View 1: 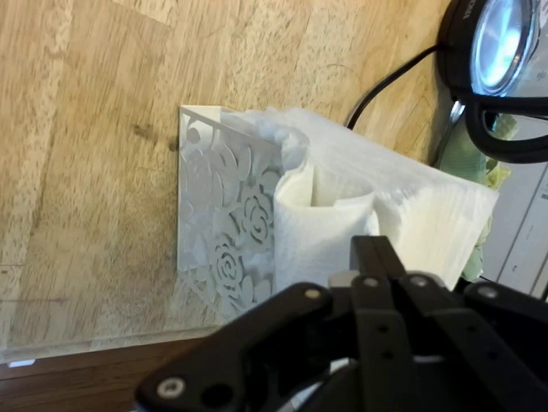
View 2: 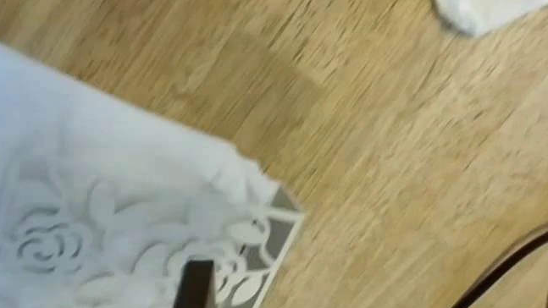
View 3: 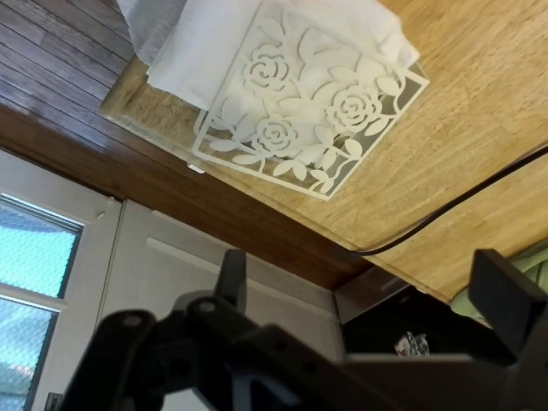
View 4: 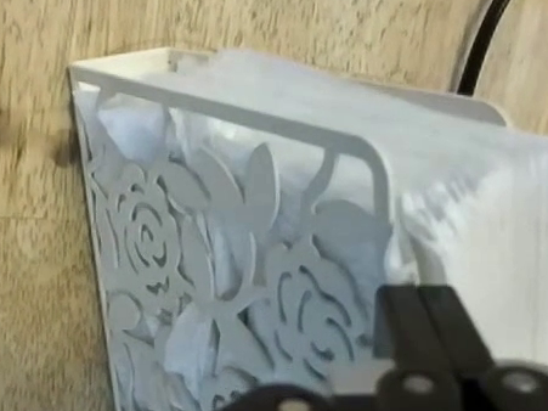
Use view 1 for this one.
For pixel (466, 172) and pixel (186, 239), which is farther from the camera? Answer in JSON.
{"result": "pixel (466, 172)"}

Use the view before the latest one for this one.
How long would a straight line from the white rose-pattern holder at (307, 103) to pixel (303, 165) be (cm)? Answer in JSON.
{"result_cm": 7.8}

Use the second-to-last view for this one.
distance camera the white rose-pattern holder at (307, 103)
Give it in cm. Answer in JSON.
{"result_cm": 36.3}

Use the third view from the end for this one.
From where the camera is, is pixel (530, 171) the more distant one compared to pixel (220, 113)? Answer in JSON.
{"result": true}

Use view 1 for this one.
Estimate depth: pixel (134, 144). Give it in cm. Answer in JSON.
{"result_cm": 33.1}

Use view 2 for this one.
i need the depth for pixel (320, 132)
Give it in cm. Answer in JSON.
{"result_cm": 36.5}

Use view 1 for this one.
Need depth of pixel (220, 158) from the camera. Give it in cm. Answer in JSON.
{"result_cm": 29.1}

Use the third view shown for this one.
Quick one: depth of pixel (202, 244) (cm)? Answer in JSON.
{"result_cm": 182.7}

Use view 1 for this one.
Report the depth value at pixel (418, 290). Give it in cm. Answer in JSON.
{"result_cm": 12.0}

